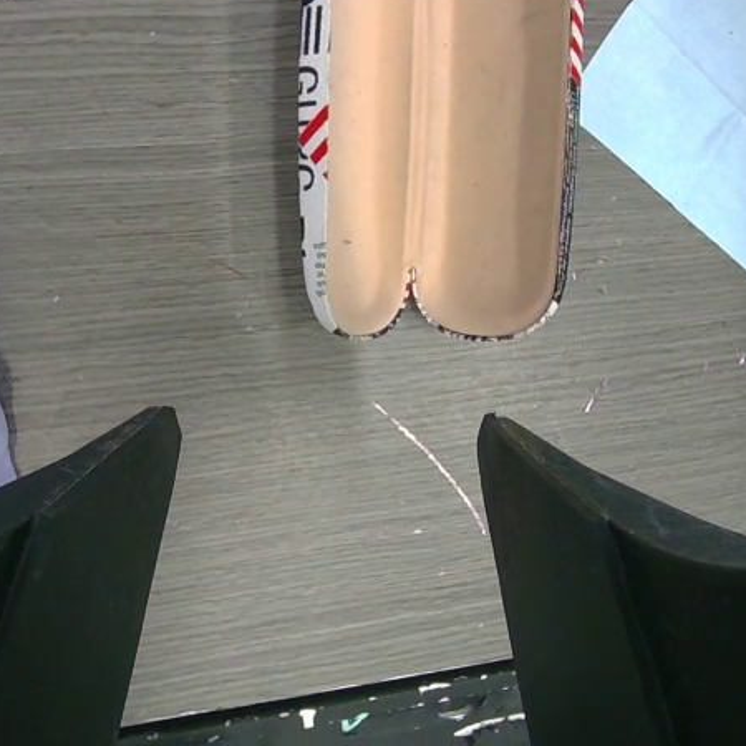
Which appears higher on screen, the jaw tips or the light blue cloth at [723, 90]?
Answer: the light blue cloth at [723, 90]
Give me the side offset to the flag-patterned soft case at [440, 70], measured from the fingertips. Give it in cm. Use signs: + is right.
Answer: +4.2
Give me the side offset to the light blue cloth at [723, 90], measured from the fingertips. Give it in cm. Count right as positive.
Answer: +16.9
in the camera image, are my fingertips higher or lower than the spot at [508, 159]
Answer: lower
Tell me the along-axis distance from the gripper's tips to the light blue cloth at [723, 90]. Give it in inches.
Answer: 7.2
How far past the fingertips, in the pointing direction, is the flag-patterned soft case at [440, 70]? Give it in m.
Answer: 0.162
